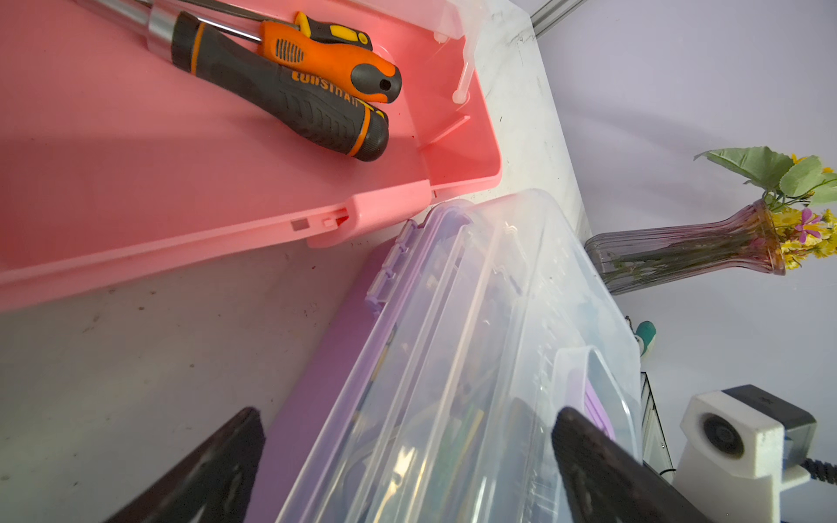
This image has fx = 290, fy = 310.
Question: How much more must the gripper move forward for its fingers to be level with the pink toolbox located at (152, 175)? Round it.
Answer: 8 centimeters forward.

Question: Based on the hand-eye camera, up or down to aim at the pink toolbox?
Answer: In the picture, up.

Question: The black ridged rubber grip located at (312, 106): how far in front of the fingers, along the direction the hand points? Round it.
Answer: About 12 centimeters.

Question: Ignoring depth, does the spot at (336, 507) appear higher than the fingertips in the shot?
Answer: No.

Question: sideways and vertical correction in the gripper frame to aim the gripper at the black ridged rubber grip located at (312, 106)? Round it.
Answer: It's 6 centimeters left and 9 centimeters up in the gripper's frame.

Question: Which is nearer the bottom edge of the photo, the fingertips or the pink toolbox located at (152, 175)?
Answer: The fingertips are nearer the bottom of the photo than the pink toolbox located at (152, 175).

